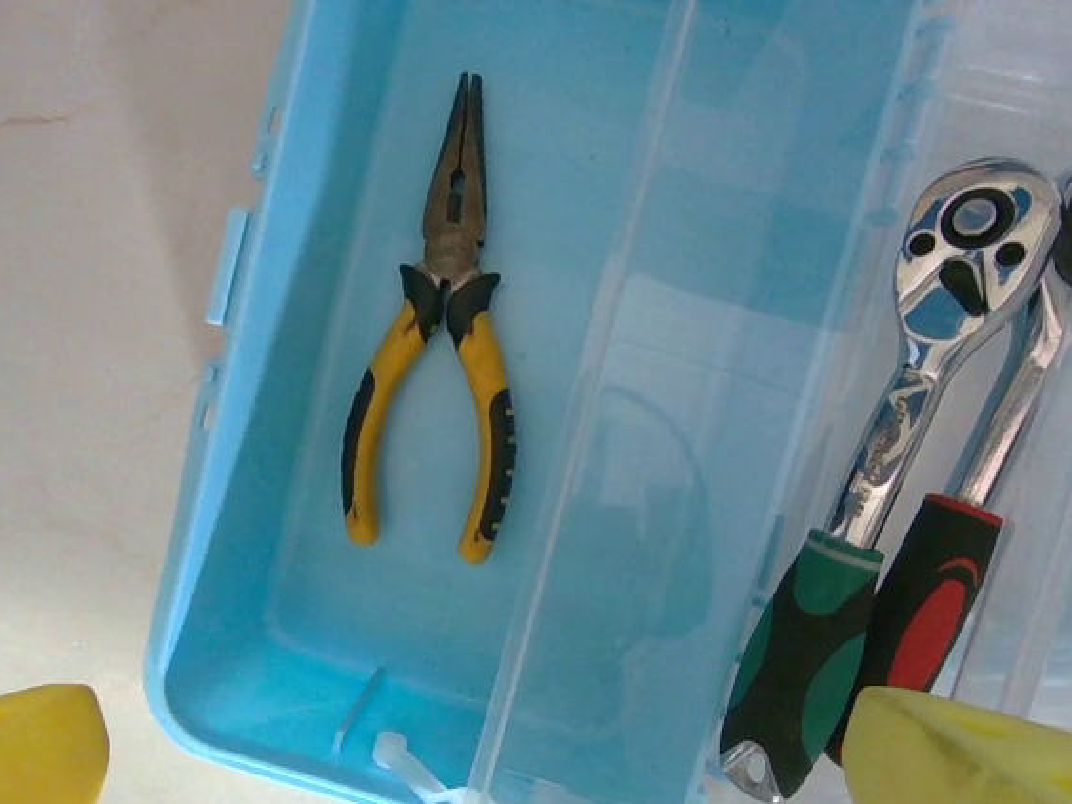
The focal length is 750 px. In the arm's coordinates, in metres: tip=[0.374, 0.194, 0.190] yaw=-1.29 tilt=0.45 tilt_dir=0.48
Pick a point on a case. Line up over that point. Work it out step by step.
Case: at (269, 641)
Where the gripper would land: (518, 540)
Gap right in the picture ≈ -0.089 m
Gap up in the picture ≈ -0.039 m
Picture right, in the arm's axes = (cos(yaw), sin(yaw)) = (cos(-1.29), sin(-1.29)) = (0.277, -0.961)
Picture up, in the arm's axes = (-sin(yaw), cos(yaw)) = (0.961, 0.277)
Move = gap right · picture right + gap up · picture up = -0.089 · (0.277, -0.961) + (-0.039) · (0.961, 0.277) = (-0.062, 0.075) m
Goal = tip + move = (0.374, 0.194) + (-0.062, 0.075) = (0.312, 0.269) m
Distance to move = √((-0.062)² + 0.075²) = 0.097 m
Lined up before the move (within 0.02 m)? 0.097 ≥ 0.02, so no
